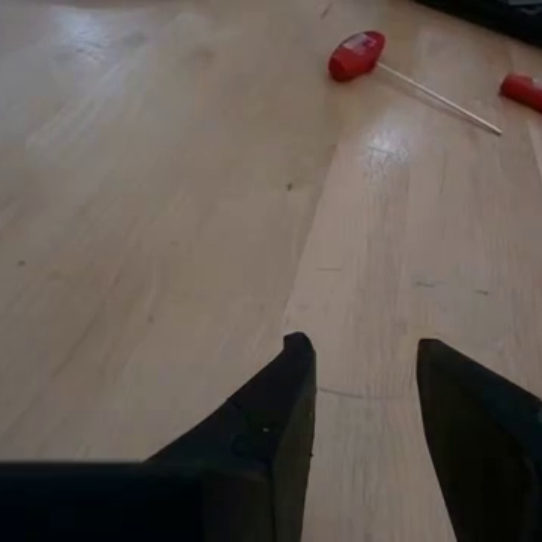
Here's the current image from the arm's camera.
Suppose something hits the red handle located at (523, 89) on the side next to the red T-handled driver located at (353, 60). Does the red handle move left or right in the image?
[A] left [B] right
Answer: [B] right
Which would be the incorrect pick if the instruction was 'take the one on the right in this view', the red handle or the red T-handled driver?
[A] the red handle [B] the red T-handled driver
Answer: [B] the red T-handled driver
